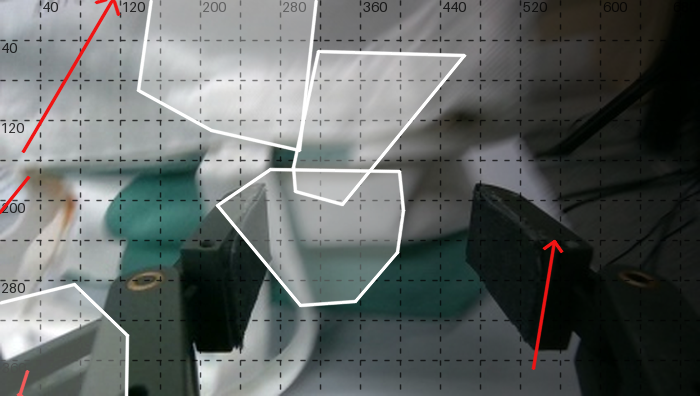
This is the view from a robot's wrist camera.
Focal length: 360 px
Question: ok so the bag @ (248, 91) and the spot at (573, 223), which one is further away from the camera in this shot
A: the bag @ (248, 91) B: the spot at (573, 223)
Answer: B

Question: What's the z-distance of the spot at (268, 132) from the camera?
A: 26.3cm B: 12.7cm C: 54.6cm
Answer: B

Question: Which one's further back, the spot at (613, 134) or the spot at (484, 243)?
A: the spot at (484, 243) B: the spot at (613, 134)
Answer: B

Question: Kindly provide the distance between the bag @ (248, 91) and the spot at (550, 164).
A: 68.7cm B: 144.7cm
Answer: B

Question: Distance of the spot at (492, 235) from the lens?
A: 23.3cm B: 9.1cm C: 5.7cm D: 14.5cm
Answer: B

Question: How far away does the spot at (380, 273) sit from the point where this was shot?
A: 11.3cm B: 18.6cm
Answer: B

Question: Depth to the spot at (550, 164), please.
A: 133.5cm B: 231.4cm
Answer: A

